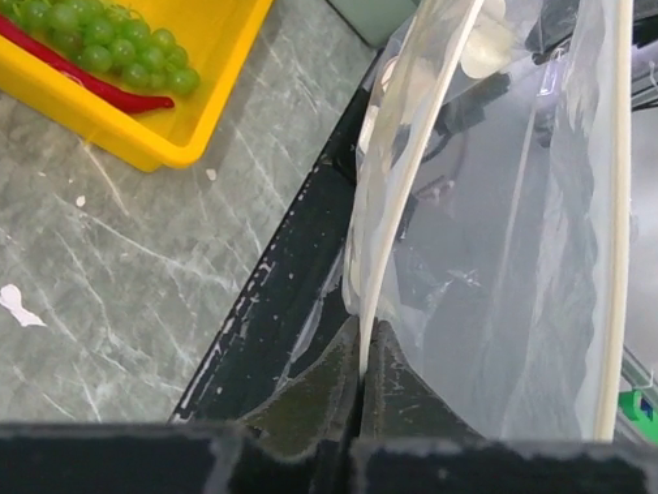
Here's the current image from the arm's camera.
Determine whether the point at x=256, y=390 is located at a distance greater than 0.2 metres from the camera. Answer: yes
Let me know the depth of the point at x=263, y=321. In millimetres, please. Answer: It's roughly 473 millimetres from the lens.
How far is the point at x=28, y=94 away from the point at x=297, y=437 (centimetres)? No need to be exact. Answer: I get 39 centimetres.
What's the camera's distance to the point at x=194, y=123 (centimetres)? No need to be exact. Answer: 42 centimetres or so.
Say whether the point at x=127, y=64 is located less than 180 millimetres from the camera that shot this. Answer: no
